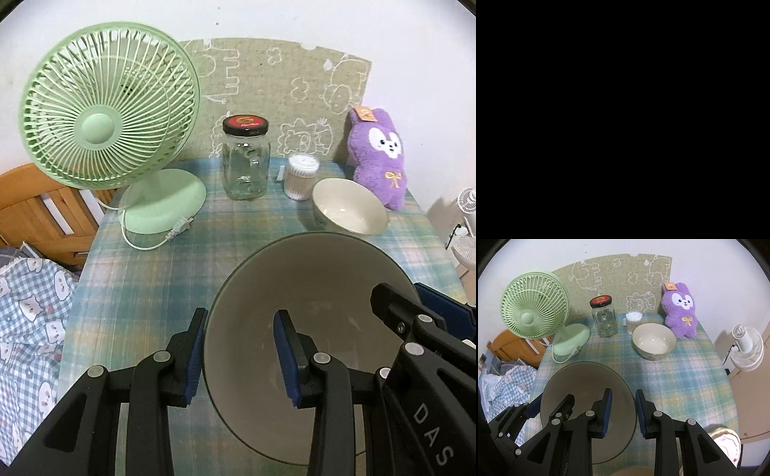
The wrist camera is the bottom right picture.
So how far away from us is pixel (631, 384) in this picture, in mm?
296 mm
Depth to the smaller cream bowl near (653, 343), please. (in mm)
339 mm
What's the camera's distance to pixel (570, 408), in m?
0.114 m
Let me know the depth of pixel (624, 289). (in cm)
37.0 cm
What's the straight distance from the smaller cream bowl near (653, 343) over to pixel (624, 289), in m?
0.247 m
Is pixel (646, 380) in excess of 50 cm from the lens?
no
